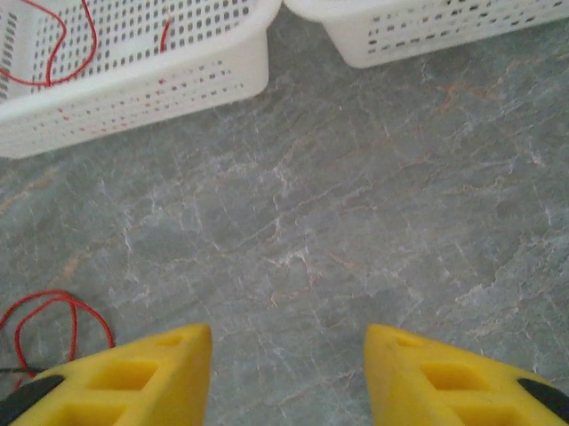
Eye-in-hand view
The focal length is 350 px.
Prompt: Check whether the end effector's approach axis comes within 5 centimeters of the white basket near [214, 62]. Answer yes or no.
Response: No.

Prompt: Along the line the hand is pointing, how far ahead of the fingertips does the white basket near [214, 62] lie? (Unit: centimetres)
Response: 16.8 centimeters.

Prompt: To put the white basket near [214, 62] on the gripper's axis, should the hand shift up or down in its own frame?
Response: Up.

